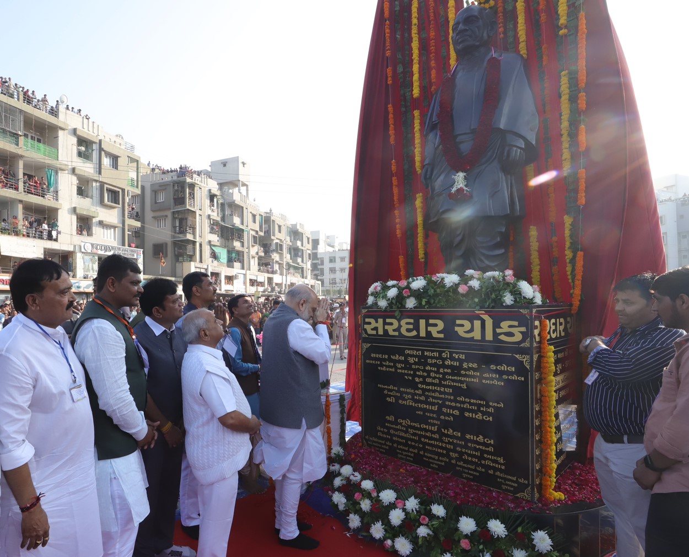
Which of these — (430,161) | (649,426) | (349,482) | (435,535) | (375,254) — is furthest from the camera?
(375,254)

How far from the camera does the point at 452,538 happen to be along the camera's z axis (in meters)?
2.74

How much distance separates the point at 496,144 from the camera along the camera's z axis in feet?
12.8

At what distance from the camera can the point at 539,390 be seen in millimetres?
2947

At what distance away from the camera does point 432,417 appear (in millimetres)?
3496

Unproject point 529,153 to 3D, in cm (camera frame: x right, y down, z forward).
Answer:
(176, -119, 387)

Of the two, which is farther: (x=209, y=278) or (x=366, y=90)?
(x=366, y=90)

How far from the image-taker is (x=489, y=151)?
392 centimetres

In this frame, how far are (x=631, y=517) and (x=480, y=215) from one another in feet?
8.19

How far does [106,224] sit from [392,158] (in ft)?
80.3

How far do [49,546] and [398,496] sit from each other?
2.20 m

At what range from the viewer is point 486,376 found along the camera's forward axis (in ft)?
10.2

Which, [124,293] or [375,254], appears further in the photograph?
[375,254]

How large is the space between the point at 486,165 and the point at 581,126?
3.22 ft

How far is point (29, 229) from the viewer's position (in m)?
19.7

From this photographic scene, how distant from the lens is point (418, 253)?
18.7ft

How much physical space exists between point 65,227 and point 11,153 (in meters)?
4.11

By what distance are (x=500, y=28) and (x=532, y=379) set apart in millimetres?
4314

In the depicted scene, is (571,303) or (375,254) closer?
(571,303)

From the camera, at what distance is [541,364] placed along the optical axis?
2979 millimetres

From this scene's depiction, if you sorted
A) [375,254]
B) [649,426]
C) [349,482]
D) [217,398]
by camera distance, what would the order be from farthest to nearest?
[375,254] → [349,482] → [217,398] → [649,426]

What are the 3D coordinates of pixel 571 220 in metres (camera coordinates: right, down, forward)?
(2.27, -0.58, 4.09)

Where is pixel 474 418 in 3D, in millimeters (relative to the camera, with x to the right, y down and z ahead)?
(1014, 1096, 3195)
